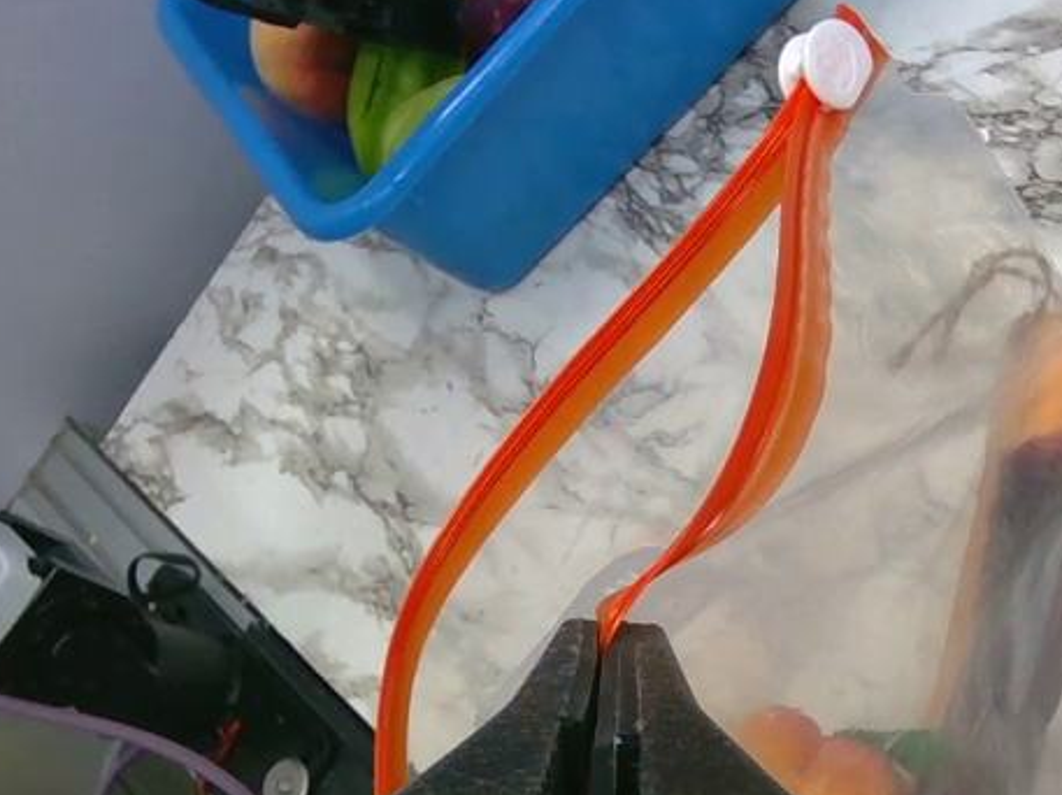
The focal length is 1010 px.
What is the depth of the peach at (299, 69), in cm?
56.3
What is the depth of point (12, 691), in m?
0.439
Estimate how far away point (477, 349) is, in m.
0.564
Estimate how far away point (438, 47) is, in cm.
53.2
